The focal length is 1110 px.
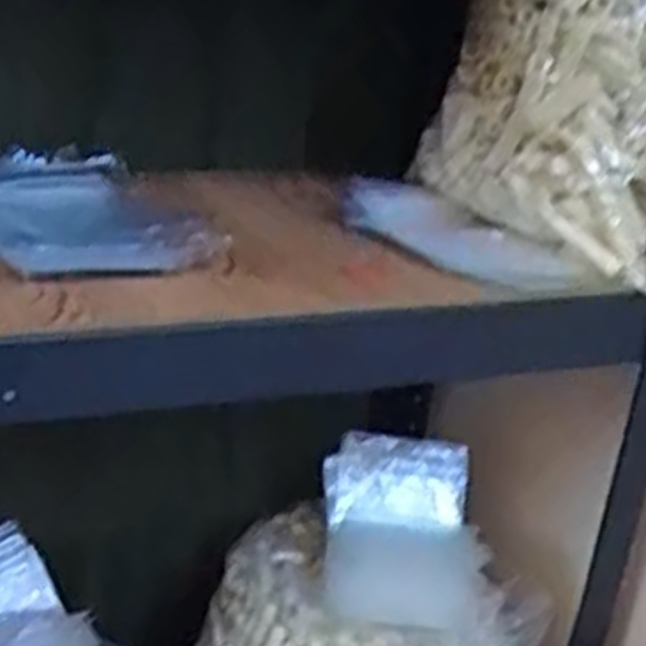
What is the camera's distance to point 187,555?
102.9cm

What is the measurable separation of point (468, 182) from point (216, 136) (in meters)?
0.376

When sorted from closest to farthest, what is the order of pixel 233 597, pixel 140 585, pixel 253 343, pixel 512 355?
pixel 253 343 → pixel 512 355 → pixel 233 597 → pixel 140 585

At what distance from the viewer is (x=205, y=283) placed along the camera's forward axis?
2.194 feet

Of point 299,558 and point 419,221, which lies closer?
point 419,221

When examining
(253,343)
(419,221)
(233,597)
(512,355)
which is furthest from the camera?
(233,597)

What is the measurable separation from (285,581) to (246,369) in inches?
12.35

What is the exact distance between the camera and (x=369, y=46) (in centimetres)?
108.2

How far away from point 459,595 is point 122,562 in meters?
0.338

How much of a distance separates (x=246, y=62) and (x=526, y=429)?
1.393 feet

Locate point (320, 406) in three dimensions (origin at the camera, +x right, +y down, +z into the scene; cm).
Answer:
(-0.3, 7.6, 100.9)

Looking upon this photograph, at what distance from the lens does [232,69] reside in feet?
3.473

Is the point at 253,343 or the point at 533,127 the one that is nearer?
the point at 253,343

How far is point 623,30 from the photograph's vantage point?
71.5 cm

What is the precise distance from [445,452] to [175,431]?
0.234m

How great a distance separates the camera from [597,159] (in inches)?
29.02

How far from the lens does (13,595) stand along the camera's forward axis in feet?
2.720

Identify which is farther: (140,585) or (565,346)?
(140,585)

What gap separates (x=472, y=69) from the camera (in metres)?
0.779

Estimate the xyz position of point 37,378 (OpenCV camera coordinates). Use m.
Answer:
(-0.148, 0.029, 0.563)

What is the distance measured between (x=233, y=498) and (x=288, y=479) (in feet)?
0.178

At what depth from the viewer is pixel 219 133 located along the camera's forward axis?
110.0 cm

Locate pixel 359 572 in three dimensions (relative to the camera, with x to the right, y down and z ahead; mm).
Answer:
(27, 188, 831)
